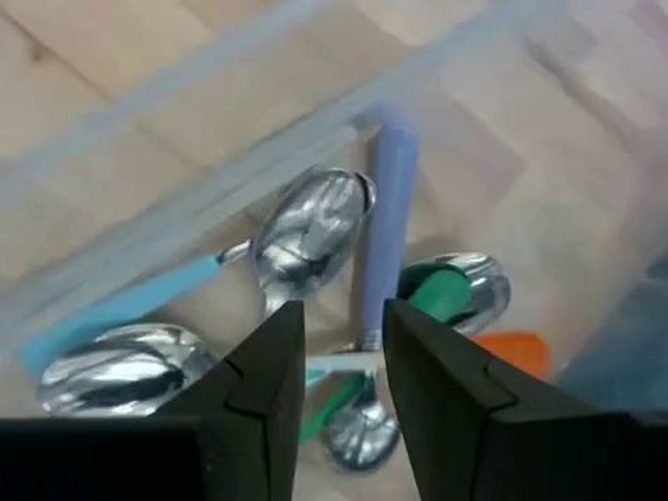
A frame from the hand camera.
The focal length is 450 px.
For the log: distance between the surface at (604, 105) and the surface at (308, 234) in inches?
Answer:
around 6.4 inches
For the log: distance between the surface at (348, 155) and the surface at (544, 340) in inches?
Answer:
around 5.9 inches
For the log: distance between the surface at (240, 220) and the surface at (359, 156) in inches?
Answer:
around 2.5 inches
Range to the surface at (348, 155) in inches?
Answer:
around 8.4 inches
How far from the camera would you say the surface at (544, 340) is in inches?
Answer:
around 10.0 inches
